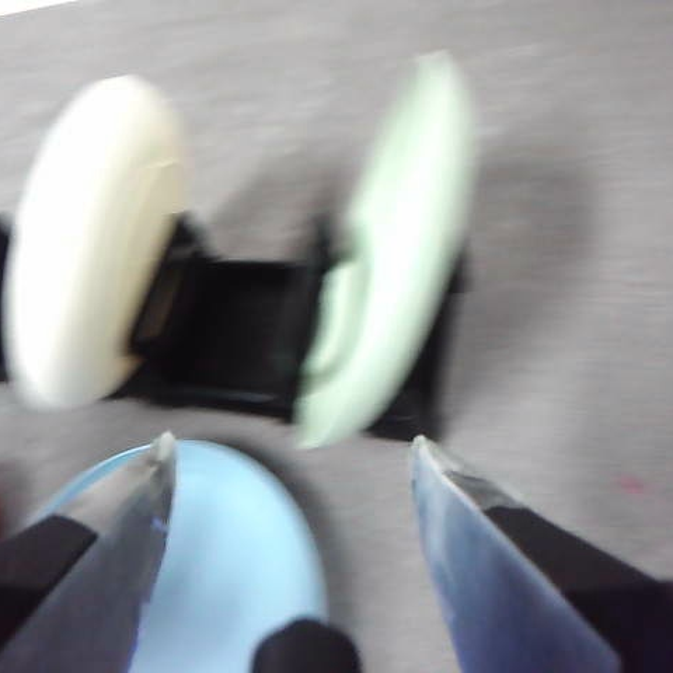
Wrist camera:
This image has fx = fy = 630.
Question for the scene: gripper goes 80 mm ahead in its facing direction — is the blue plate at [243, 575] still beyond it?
Yes.
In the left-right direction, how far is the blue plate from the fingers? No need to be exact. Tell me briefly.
28 mm left or so.
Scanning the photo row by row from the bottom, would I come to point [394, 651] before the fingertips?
Yes.
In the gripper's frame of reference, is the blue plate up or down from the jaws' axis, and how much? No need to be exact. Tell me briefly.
Should be 178 mm down.
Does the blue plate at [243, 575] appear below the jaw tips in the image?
Yes.
